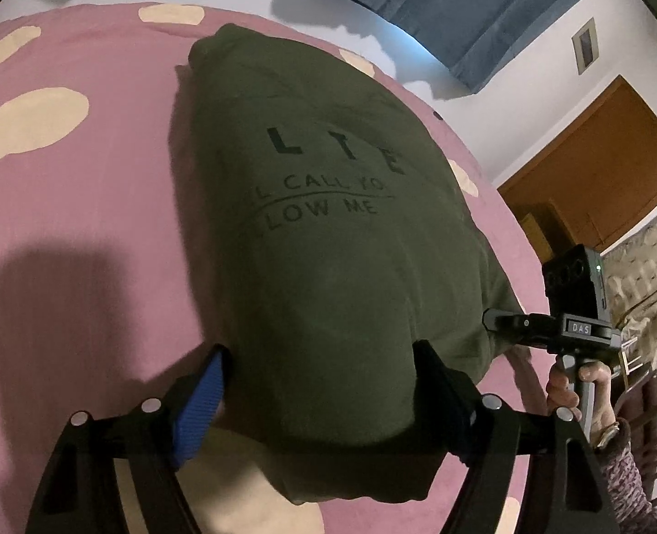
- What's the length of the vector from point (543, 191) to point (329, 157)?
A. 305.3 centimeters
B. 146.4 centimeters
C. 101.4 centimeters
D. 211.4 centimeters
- D
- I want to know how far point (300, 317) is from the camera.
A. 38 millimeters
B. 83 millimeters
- B
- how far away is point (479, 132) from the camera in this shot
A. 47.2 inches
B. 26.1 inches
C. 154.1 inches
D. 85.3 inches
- A
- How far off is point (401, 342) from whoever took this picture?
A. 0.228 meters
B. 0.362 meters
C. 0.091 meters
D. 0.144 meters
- C
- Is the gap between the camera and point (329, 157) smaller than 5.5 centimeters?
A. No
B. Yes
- A
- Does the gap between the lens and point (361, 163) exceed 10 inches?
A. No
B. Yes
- A
